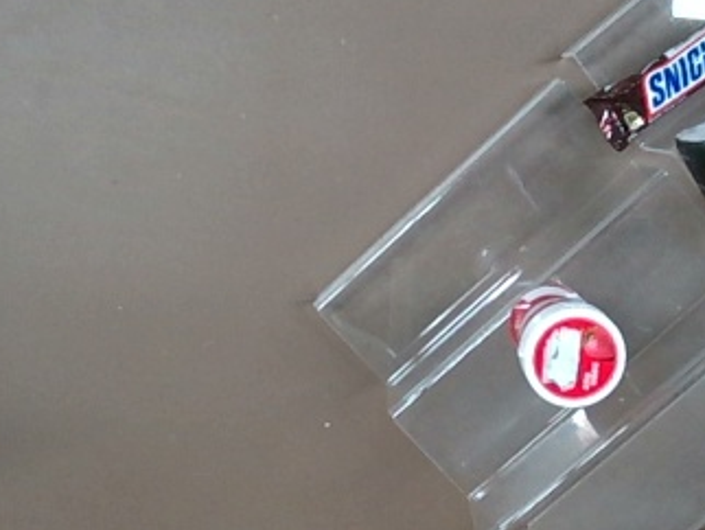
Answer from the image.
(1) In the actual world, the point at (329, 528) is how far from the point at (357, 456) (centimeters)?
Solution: 6.1
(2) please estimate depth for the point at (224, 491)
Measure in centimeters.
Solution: 64.4
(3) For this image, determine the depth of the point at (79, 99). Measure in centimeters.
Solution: 61.1
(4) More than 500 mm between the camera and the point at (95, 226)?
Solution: Yes.
